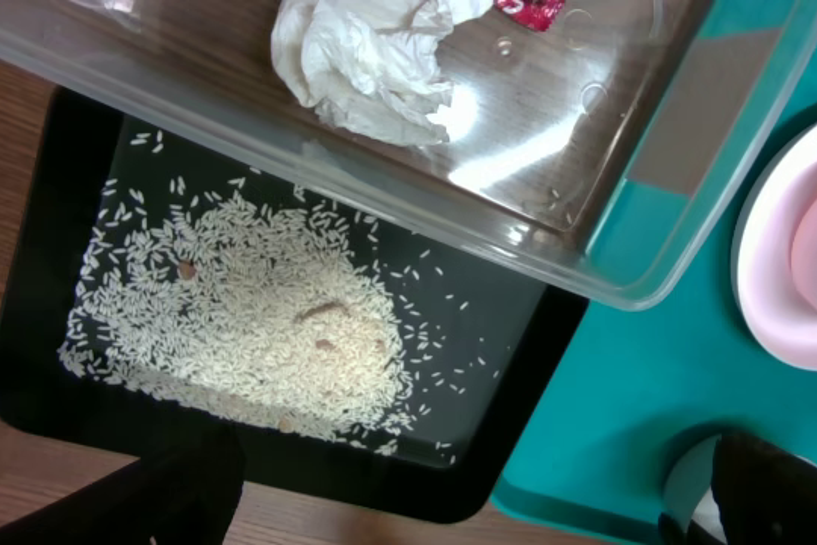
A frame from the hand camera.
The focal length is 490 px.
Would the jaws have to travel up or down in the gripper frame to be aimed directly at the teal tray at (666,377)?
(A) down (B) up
(A)

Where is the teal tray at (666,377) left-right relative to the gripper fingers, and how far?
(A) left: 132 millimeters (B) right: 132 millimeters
(B)

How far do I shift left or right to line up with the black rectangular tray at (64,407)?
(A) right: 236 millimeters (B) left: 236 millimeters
(B)

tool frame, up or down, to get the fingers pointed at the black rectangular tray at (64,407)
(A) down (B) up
(A)

